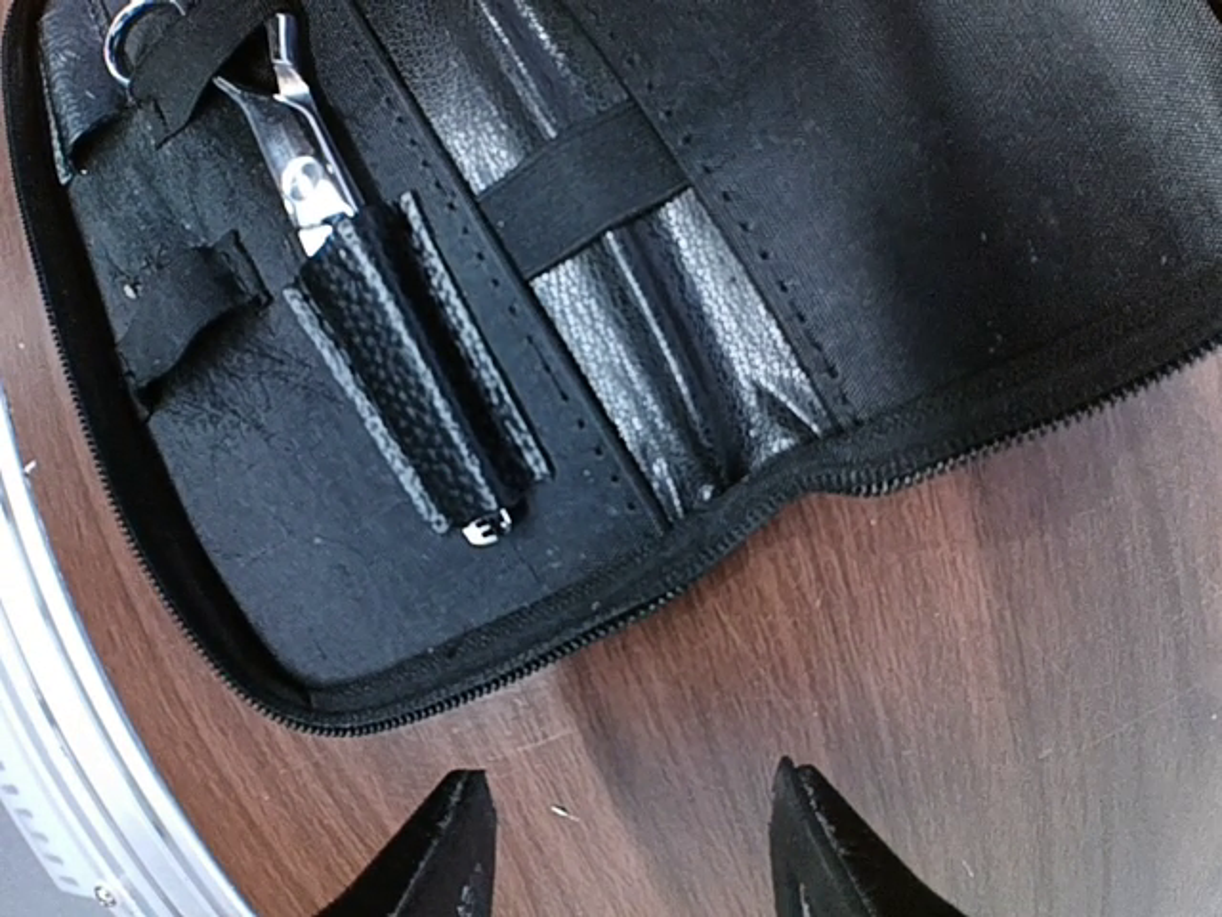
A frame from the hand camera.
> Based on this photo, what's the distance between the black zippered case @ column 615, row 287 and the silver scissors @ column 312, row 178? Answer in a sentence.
My estimate is 2.3 inches.
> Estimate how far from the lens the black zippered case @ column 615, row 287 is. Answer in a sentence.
It's 3.9 inches away.
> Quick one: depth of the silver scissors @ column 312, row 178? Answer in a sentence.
I'd estimate 3.9 inches.
